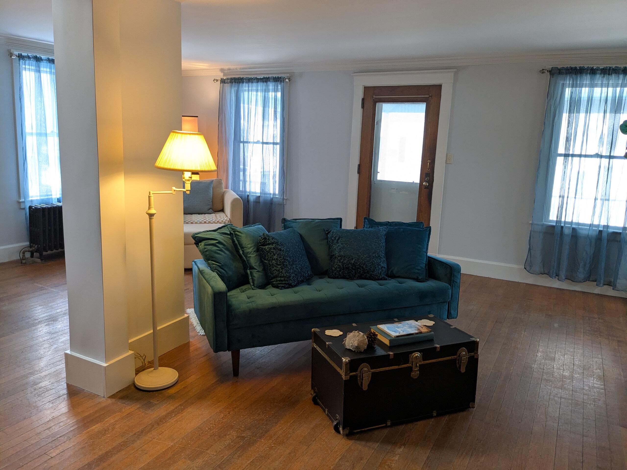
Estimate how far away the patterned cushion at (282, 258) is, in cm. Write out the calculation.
Edge pixels: (276, 231), (293, 287)
Real size ≈ 37.3 cm
Apparent size = √((293 - 276)² + (287 - 231)²) = 59 px
Focal length ≈ 490 px
Distance = focal length × real size / apparent size = 490 × 37.3 / 59 = 309.8 cm
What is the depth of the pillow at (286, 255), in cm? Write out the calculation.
Edge pixels: (276, 231), (293, 287)
Real size ≈ 37.3 cm
Apparent size = √((293 - 276)² + (287 - 231)²) = 59 px
Distance = focal length × real size / apparent size = 490 × 37.3 / 59 = 309.8 cm
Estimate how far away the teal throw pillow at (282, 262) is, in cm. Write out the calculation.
Edge pixels: (275, 231), (293, 287)
Real size ≈ 37.4 cm
Apparent size = √((293 - 275)² + (287 - 231)²) = 59 px
Distance = focal length × real size / apparent size = 490 × 37.4 / 59 = 310.6 cm
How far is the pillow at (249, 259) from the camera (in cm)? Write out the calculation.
Edge pixels: (248, 225), (258, 288)
Real size ≈ 40.3 cm
Apparent size = √((258 - 248)² + (288 - 225)²) = 64 px
Distance = focal length × real size / apparent size = 490 × 40.3 / 64 = 308.5 cm
